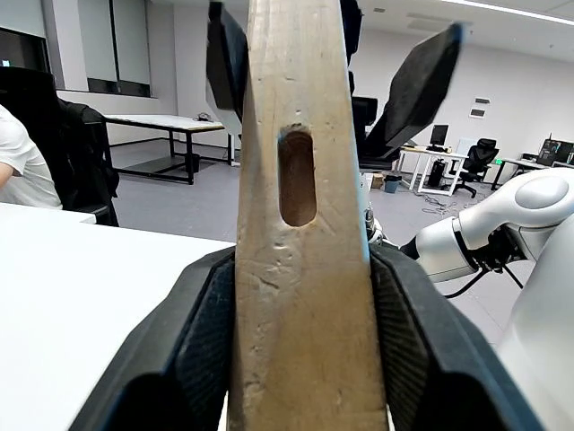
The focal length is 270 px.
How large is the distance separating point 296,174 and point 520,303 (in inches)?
11.90

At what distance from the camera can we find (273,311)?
0.241 feet

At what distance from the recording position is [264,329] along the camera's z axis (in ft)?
0.237

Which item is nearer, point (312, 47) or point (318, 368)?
point (318, 368)

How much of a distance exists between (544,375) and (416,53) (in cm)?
27.5

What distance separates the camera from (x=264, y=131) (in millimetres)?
89

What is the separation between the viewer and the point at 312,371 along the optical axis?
68 mm

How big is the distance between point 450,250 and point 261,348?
343 mm

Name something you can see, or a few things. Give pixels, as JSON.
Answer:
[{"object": "leg", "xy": [300, 225]}]

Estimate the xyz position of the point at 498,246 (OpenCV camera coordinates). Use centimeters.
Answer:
(24.2, 1.6, 32.5)

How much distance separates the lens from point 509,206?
0.302m

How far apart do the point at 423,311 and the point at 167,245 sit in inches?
26.28

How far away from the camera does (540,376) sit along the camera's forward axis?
0.228 m

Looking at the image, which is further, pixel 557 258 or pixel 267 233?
pixel 557 258

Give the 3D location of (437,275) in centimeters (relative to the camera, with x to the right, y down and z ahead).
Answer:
(19.1, 5.7, 36.7)

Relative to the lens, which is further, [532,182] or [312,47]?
[532,182]

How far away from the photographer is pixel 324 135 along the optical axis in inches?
3.42

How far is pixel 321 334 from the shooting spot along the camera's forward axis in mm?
71
